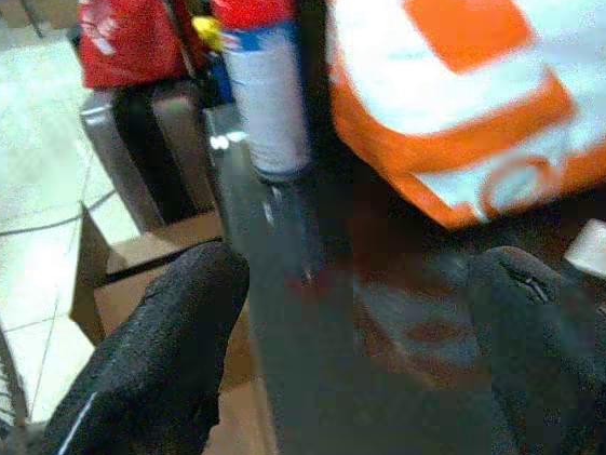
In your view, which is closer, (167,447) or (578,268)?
(167,447)

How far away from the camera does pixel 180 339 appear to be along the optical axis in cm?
6.8

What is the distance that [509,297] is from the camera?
0.255 feet

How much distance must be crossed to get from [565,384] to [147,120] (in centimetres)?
94.7

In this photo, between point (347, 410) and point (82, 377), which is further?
point (347, 410)

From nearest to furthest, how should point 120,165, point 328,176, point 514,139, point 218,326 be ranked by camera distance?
point 218,326, point 514,139, point 328,176, point 120,165

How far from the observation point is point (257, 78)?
1.251 feet

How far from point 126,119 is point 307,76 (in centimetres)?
60.9

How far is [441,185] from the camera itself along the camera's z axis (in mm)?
337

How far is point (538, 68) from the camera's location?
0.895ft

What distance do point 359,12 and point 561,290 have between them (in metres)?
0.294

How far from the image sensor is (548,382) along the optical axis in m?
0.066

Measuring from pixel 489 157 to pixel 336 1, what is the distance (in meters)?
0.164

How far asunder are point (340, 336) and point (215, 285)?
0.773 ft

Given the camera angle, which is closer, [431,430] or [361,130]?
[431,430]

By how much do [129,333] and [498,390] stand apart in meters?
0.068

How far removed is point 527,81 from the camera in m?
0.278

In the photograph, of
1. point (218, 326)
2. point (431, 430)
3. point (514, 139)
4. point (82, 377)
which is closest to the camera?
point (82, 377)

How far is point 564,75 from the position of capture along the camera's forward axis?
0.901 ft

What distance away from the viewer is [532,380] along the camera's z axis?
7.1cm

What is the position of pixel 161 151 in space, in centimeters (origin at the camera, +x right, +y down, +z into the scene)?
(-29.9, -16.0, 93.9)

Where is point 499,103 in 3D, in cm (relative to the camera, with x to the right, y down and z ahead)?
(13.2, -8.3, 28.7)

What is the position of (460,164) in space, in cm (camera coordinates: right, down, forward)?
(11.8, -4.7, 32.1)
